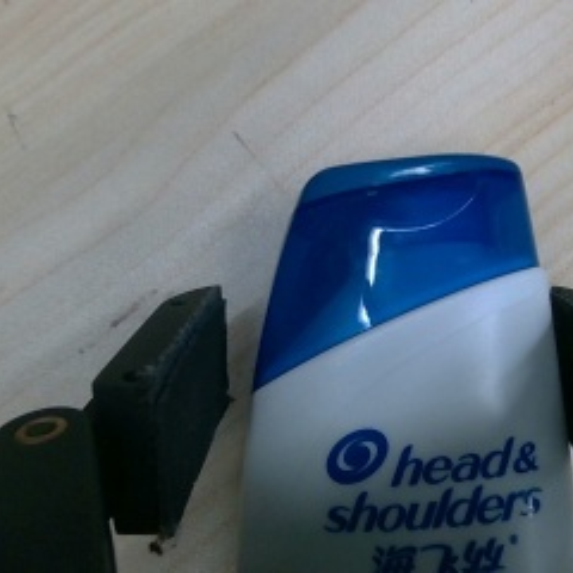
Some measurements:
> Which side should I shove the blue cap @ x=407, y=244 from, left or right, so it slides out of the frame across the more distant side edge?
Right
> Dragging the blue cap @ x=407, y=244 to the left in the image: toward the centre or away from the centre?
Toward the centre
> To get the bottle @ x=419, y=454 centred in the shot as soon as possible, should the camera turn left or right?
Right
